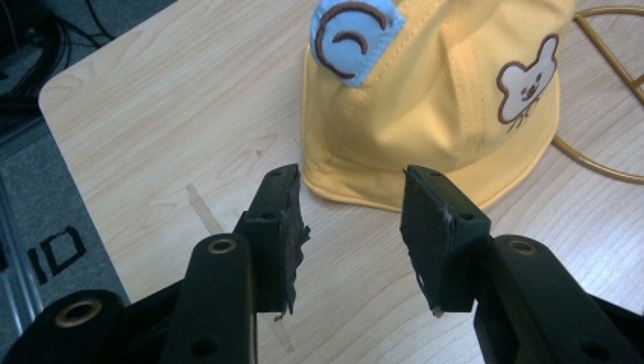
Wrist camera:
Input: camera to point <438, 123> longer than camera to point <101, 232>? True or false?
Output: false
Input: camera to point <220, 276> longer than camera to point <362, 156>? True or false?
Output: false
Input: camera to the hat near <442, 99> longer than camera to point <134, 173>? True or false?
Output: false
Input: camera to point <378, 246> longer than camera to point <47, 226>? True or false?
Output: false
